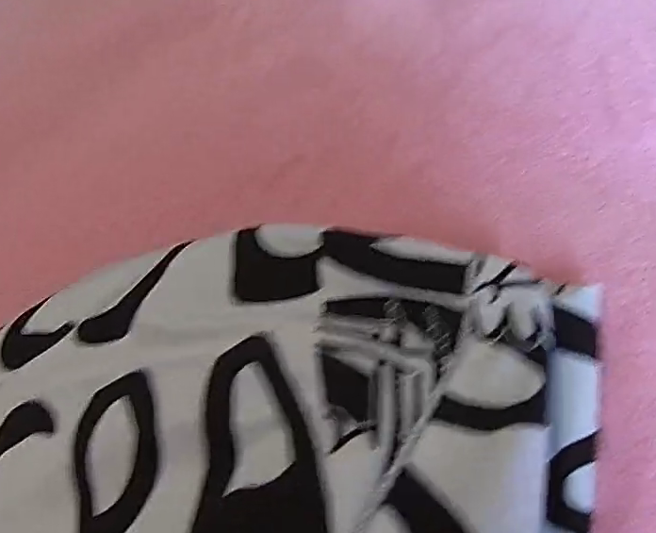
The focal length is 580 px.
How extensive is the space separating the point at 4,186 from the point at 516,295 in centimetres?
42.3

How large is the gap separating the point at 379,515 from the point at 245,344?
76 millimetres

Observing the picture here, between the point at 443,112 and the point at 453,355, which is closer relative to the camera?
the point at 453,355

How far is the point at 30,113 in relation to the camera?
1.609ft

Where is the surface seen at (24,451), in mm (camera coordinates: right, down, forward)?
(-126, 71, 207)

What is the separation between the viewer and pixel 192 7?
44.5 cm

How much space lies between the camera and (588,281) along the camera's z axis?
0.200 metres

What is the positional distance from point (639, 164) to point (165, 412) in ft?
0.692

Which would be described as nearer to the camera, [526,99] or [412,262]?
[412,262]

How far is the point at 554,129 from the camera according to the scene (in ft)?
0.782

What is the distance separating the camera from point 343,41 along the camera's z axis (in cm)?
32.9

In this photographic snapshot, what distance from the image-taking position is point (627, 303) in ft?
0.624

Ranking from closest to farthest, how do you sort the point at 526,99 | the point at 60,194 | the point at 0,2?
1. the point at 526,99
2. the point at 60,194
3. the point at 0,2

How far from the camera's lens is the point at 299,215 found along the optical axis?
0.270 m

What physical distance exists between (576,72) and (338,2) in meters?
0.168

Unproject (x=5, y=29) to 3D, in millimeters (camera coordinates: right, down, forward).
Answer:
(-461, -393, 736)

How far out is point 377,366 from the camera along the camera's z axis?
17.9 cm
